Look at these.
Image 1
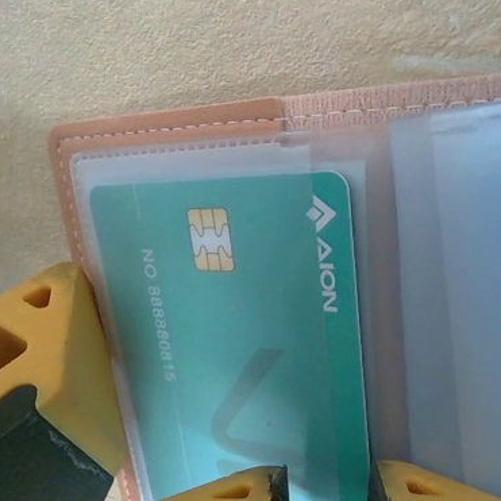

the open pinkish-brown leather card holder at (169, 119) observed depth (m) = 0.099
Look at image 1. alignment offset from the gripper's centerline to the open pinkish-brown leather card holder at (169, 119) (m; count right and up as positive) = [-0.030, 0.057]
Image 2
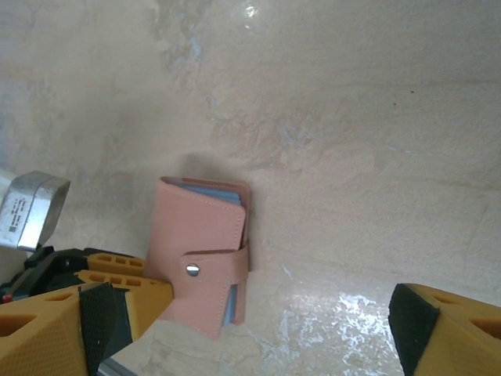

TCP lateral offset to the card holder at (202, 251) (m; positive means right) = -0.034
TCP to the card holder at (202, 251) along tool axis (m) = 0.100
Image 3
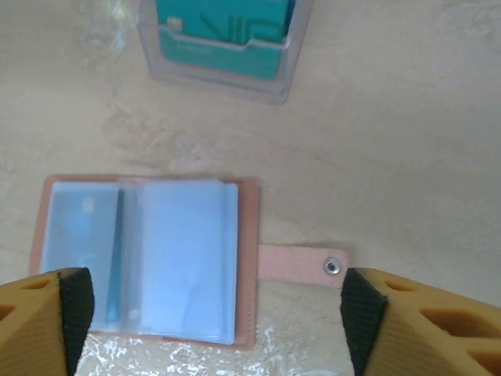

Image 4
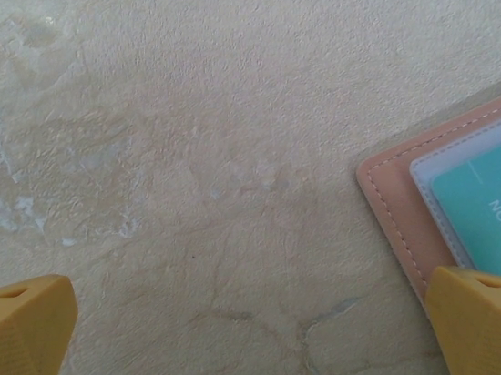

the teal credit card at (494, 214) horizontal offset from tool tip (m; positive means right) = 0.066
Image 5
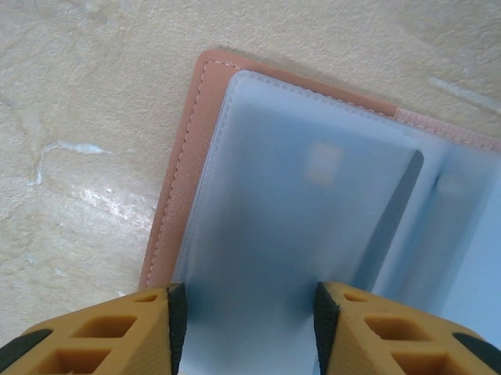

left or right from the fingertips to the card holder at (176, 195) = left
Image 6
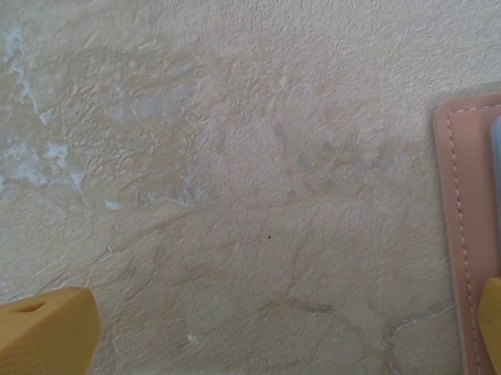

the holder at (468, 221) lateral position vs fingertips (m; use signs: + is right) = 0.046
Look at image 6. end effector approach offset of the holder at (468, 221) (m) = 0.011
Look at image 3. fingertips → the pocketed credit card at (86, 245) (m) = 0.177
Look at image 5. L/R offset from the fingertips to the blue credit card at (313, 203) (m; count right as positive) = 0.018
